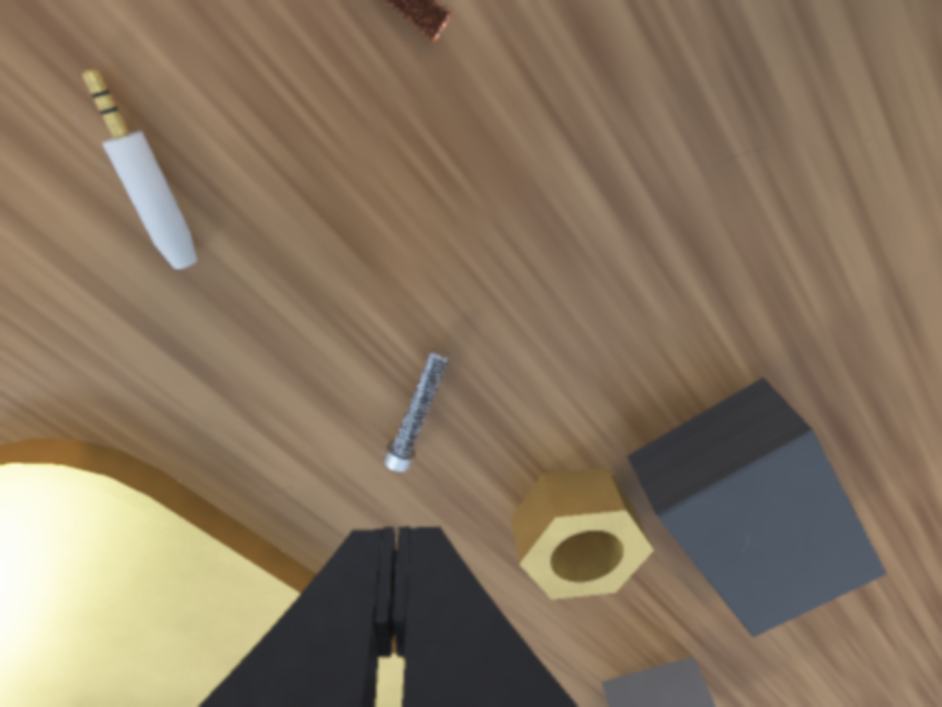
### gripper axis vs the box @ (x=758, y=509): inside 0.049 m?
No.

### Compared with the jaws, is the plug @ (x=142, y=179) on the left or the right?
Left.

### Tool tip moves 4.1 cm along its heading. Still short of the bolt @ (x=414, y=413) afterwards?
Yes.

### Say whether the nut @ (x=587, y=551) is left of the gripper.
No.

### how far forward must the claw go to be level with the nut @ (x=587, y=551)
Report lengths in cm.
Around 6.0 cm.

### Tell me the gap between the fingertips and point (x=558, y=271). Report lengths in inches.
Around 3.4 in.

